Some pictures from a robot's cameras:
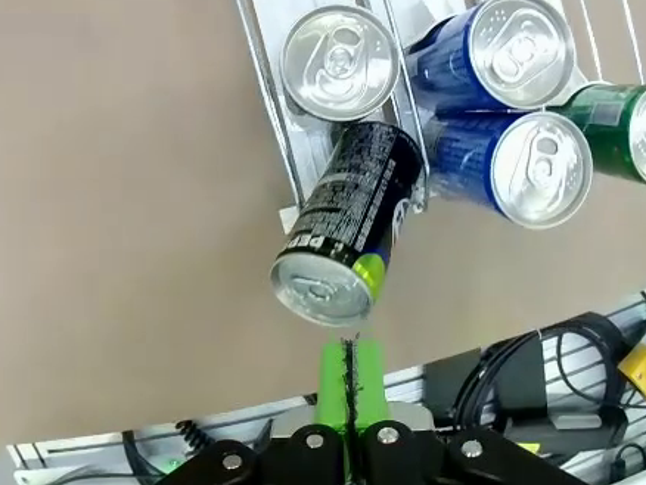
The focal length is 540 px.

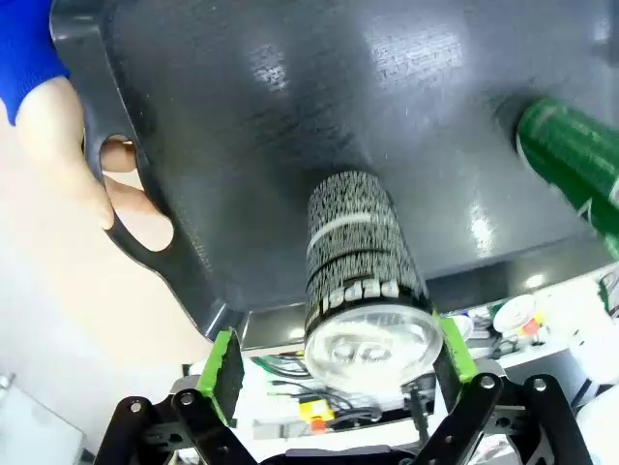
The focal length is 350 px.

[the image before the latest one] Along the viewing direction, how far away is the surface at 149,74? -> About 331 mm from the camera.
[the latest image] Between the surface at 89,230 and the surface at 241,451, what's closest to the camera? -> Closer: the surface at 241,451
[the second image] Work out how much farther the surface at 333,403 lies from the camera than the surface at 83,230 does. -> It's 438 mm farther away.
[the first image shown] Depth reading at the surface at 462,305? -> Close to 389 mm.
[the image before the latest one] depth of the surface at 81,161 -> The depth is 341 mm.
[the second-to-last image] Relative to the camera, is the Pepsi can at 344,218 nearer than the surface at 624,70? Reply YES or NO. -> YES.
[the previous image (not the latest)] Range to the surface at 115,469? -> It's 557 mm away.
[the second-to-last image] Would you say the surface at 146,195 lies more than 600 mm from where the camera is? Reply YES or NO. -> NO.
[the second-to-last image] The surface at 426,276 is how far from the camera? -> It's 381 mm away.
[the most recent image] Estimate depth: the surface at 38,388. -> It's 2551 mm away.
